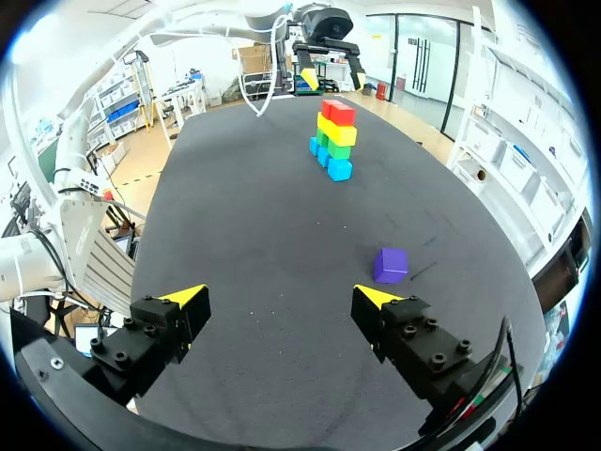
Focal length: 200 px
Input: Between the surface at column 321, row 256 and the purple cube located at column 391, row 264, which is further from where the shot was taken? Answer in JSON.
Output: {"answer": "surface at column 321, row 256"}
